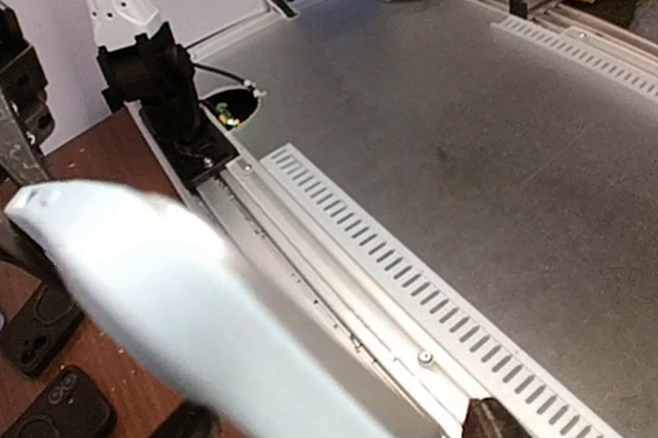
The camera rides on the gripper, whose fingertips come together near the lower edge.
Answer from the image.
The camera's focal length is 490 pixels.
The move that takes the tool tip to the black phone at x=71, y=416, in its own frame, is 8.6 in left, 9.0 in down and 5.8 in forward.
